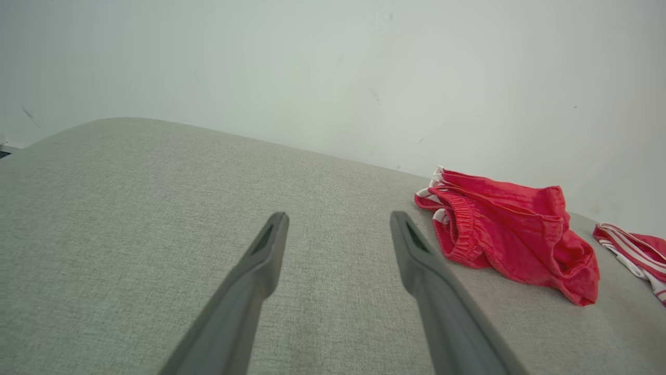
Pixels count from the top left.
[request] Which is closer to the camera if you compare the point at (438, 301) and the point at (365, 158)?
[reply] point at (438, 301)
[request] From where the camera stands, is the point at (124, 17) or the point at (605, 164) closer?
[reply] point at (124, 17)
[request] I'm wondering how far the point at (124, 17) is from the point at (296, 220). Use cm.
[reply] 57.4
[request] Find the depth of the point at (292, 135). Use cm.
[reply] 61.2
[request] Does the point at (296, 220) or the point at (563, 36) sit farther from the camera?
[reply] point at (563, 36)
